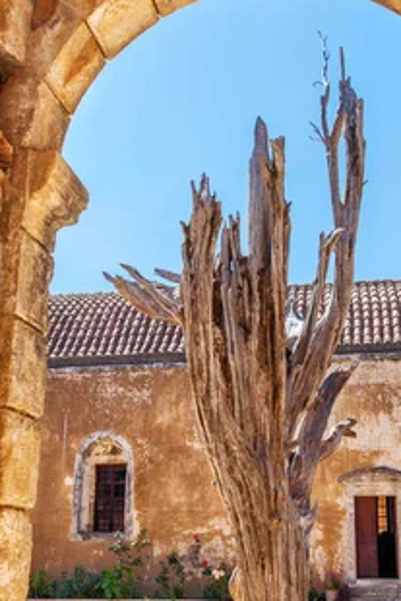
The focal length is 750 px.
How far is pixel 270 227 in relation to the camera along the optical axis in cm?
677

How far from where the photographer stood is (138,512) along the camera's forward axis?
570 inches

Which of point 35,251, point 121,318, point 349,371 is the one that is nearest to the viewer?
point 35,251

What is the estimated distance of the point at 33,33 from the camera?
327cm

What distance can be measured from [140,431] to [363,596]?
17.5 ft

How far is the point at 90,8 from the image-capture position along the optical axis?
10.8 feet

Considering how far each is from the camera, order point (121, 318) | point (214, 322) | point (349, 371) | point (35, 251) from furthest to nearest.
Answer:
point (121, 318) > point (349, 371) > point (214, 322) > point (35, 251)

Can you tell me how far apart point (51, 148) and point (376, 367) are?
12.1 meters

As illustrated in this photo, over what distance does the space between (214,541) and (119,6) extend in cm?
1199

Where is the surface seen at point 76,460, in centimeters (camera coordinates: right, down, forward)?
(-251, 325, 1515)

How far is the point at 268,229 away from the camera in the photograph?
22.2 feet

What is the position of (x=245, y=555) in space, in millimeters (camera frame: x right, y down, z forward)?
(389, 2242, 6435)

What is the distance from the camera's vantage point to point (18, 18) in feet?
10.6

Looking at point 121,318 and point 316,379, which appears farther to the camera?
point 121,318

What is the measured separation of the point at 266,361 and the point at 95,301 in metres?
12.9

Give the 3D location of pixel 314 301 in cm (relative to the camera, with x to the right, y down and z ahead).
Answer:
(108, 2, 708)

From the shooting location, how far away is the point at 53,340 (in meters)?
17.1

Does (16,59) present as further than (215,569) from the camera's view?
No

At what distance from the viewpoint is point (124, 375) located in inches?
612

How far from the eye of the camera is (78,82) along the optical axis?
3.43 m

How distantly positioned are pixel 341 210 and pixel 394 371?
7.43 metres

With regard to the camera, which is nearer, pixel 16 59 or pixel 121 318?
pixel 16 59

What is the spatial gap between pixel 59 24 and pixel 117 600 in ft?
39.6
